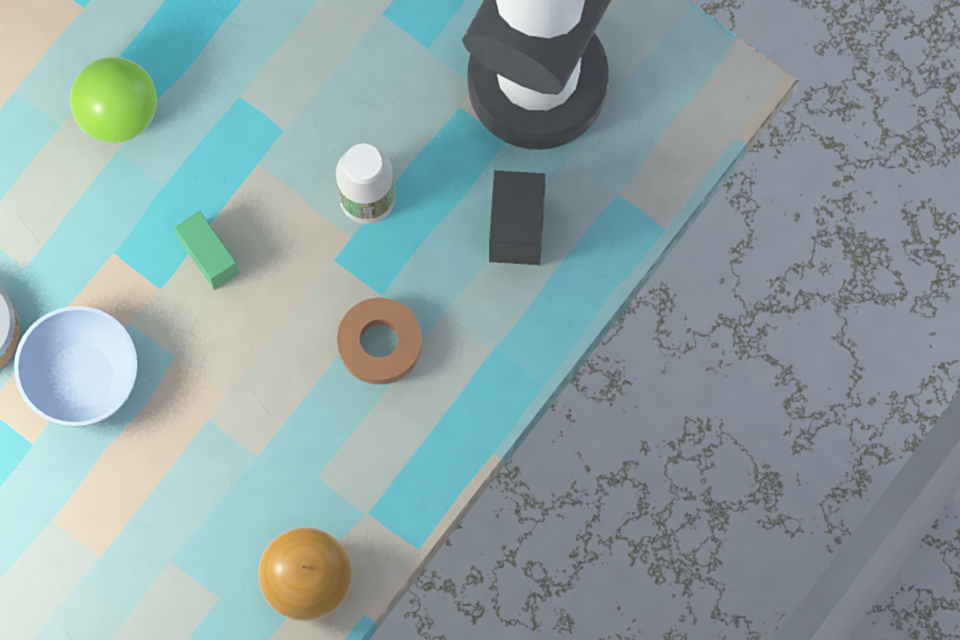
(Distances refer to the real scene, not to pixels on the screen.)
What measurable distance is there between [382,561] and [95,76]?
45.9 cm

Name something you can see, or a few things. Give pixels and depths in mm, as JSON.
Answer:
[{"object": "bottle", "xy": [365, 184], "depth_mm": 2899}]

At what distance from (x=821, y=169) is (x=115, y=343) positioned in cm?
124.9

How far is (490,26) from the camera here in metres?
2.792

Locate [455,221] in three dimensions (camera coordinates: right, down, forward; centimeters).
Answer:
(-2.0, -8.1, 298.6)

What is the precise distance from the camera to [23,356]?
292.8cm

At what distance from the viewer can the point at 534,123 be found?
2969 mm

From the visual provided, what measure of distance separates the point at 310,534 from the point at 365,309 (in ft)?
0.660

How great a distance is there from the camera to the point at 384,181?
290.9 cm

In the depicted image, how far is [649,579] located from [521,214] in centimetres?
103.3

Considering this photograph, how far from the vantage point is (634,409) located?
3.918 meters

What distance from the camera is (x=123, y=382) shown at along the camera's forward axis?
9.644 feet

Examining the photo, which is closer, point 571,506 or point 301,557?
point 301,557

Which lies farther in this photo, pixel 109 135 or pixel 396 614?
pixel 396 614

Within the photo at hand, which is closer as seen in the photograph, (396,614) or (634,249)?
(634,249)

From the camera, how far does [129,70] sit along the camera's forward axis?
295.2cm

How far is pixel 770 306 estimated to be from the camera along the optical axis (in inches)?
155.30

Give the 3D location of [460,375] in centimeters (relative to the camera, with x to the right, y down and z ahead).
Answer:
(-1.6, 4.5, 295.5)
